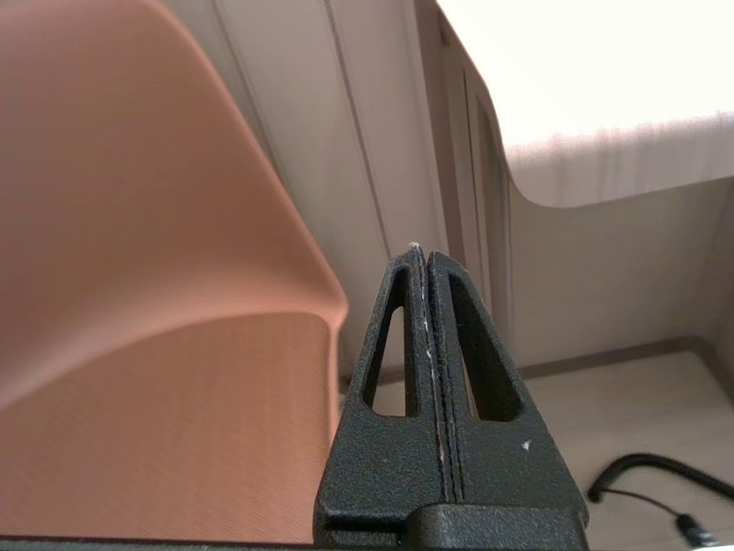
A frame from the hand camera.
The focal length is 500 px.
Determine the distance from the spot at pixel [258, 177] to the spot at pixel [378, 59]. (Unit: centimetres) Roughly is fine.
20 cm

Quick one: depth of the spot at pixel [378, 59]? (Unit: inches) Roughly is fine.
23 in

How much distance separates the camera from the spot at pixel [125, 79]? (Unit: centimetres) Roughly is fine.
52 cm

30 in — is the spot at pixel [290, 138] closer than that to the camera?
Yes

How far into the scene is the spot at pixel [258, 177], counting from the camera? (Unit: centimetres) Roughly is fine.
57 cm

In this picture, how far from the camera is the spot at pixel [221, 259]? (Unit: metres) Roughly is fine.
0.62 m

